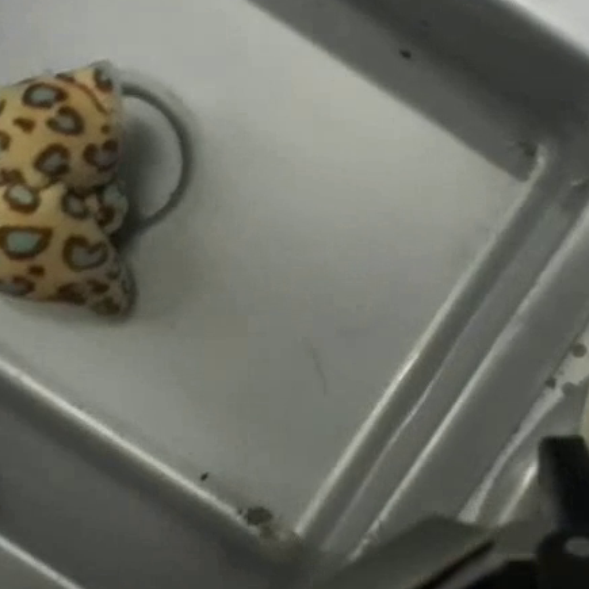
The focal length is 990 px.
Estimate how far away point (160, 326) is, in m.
0.303
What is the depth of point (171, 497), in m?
0.307
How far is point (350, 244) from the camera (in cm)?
29.7
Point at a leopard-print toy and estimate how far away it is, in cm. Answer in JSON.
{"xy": [30, 233], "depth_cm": 26.0}
